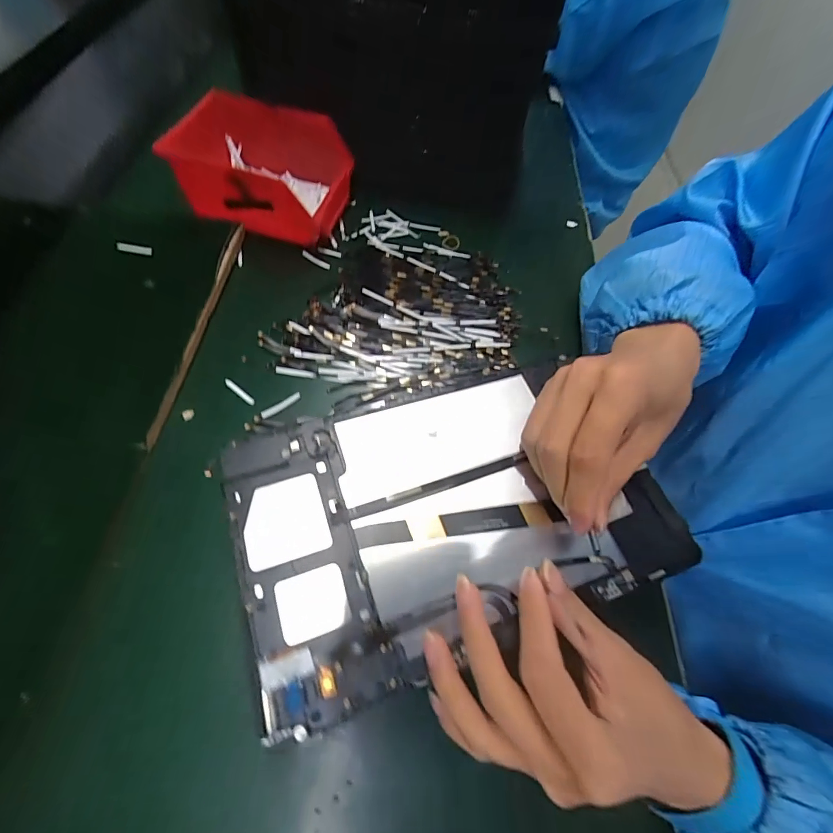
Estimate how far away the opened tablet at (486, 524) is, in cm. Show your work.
Endpoints: (261, 736), (699, 546)
True size ≈ 27.0 cm
Size in the image = sqrt((699 - 261)^2 + (736 - 546)^2) = 477 px
Focal length ≈ 410 px
Distance = focal length * true size / size in the image = 410 * 27.0 / 477 = 23.2 cm
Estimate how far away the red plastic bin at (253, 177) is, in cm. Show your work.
Endpoints: (155, 141), (350, 191)
True size ≈ 19.2 cm
Size in the image = sqrt((350 - 155)^2 + (191 - 141)^2) = 201 px
Distance = focal length * true size / size in the image = 410 * 19.2 / 201 = 39.2 cm
